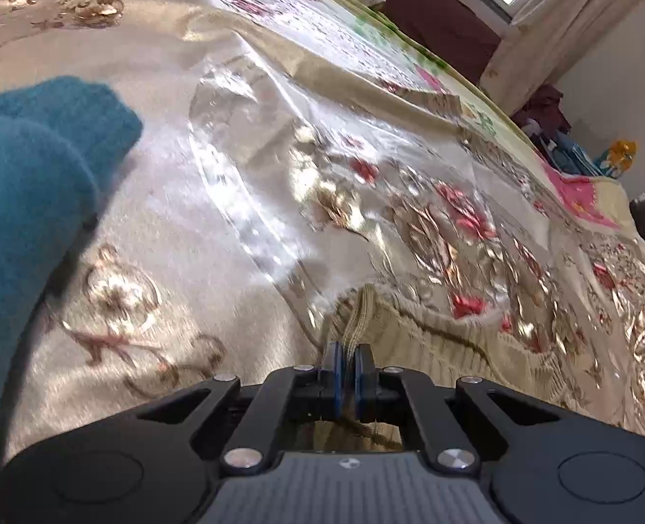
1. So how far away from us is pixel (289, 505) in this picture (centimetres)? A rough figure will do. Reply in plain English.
Around 5 centimeters.
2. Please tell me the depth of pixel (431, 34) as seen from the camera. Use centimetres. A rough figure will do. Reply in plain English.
Pixel (431, 34) sits about 156 centimeters away.
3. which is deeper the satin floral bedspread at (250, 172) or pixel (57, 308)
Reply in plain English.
The farther one is the satin floral bedspread at (250, 172).
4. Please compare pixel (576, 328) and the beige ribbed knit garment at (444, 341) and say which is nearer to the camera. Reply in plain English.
Pretty sure it's the beige ribbed knit garment at (444, 341).
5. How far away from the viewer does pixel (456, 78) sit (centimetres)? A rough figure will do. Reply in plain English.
It's about 95 centimeters away.
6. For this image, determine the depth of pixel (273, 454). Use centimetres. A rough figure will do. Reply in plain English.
I'd say 6 centimeters.
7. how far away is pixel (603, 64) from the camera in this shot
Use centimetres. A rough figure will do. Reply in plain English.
Pixel (603, 64) sits about 141 centimeters away.
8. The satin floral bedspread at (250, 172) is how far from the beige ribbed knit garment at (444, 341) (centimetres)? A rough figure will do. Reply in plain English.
~18 centimeters
